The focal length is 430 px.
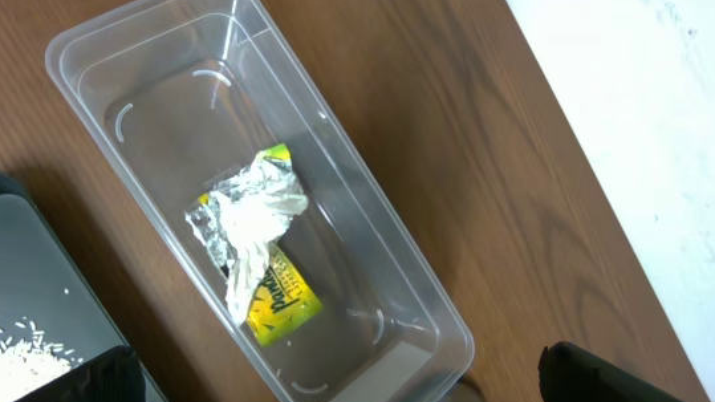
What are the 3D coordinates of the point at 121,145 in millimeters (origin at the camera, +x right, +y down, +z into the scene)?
(-183, -43, 325)

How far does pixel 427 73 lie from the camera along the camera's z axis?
45.5 centimetres

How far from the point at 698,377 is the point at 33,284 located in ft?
2.409

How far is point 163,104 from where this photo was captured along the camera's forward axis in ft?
1.120

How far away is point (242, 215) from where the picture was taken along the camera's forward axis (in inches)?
12.25

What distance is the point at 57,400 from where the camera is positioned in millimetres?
68

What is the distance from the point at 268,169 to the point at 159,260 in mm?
111

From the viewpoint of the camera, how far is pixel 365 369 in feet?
1.234

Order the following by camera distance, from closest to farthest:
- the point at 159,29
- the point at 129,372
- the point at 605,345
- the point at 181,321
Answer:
the point at 129,372 < the point at 159,29 < the point at 181,321 < the point at 605,345

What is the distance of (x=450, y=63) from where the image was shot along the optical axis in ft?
1.537

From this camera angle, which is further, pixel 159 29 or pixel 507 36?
pixel 507 36

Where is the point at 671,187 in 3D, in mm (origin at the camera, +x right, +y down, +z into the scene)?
(333, -14, 469)

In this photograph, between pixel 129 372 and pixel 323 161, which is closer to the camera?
pixel 129 372

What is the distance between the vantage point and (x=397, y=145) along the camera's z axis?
16.85 inches

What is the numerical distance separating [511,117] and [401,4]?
0.172 m

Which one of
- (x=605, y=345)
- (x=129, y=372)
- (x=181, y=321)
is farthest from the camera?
(x=605, y=345)

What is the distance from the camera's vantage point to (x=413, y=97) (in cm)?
44.4

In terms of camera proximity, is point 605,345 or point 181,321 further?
point 605,345

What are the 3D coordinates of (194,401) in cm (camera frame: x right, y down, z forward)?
(-12.6, 15.5, 32.1)

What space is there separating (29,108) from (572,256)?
1.770ft

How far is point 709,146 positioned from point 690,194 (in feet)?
0.188

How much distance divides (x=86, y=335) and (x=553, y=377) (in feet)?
1.056

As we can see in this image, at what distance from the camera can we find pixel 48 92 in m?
0.312
